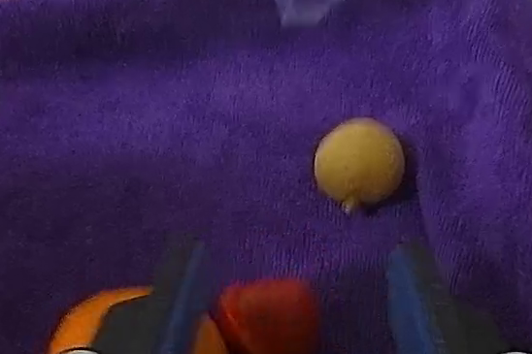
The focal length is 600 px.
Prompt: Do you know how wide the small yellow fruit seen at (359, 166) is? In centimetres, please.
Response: 2.6 cm.

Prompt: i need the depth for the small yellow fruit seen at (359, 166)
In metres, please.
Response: 0.166 m.

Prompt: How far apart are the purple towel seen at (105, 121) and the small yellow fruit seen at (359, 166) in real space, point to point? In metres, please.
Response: 0.101 m.

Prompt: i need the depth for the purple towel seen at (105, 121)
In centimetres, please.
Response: 21.3 cm.

